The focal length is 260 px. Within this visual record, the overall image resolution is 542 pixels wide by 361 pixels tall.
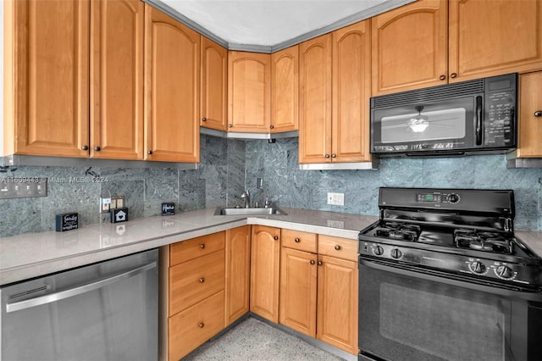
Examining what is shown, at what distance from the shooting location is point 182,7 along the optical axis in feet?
6.12

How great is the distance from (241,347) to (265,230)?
0.88 metres

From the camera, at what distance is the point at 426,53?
1.69 metres

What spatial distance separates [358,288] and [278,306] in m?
0.75

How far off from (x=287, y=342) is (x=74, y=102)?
216cm

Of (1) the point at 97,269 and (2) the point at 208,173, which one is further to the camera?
(2) the point at 208,173

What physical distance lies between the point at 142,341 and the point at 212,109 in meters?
1.74

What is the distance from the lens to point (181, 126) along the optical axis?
78.5 inches

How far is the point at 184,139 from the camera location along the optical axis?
2014mm

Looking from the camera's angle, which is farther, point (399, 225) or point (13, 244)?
point (399, 225)

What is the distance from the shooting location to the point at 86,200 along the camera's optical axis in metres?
1.74

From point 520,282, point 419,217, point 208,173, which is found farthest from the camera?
point 208,173

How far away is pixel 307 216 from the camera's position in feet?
7.18

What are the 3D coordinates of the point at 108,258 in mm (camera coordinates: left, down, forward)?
(805, 385, 1284)

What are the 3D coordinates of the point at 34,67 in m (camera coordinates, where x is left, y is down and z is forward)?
(1.17, -0.56, 1.28)

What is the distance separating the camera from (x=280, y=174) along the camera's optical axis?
9.04ft

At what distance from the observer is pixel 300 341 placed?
6.62 ft

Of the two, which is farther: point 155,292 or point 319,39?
point 319,39

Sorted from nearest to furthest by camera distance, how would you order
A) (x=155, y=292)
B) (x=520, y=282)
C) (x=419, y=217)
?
(x=520, y=282) → (x=155, y=292) → (x=419, y=217)

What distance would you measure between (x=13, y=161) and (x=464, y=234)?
2459mm

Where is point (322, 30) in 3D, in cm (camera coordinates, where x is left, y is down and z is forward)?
(-42, -123, 213)

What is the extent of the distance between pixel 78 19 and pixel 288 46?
1.56m

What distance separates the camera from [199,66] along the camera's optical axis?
2131 millimetres
